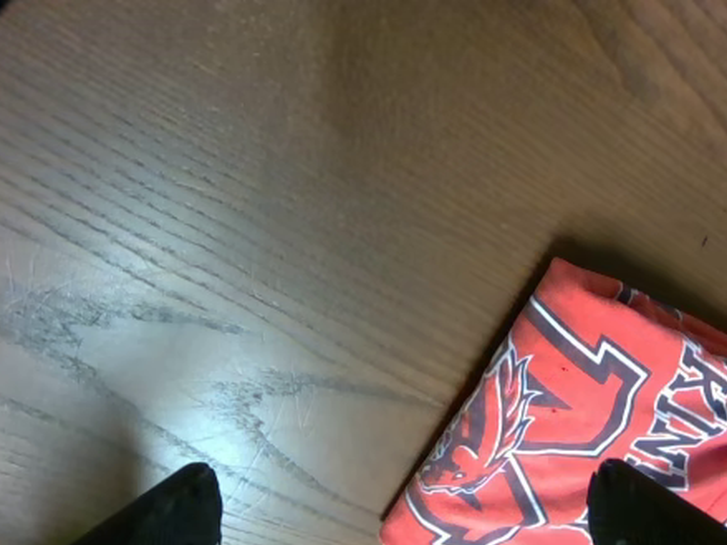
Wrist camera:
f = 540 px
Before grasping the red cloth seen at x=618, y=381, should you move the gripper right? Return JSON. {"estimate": true}
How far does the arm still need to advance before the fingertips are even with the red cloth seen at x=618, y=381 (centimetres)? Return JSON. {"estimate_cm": 14.5}
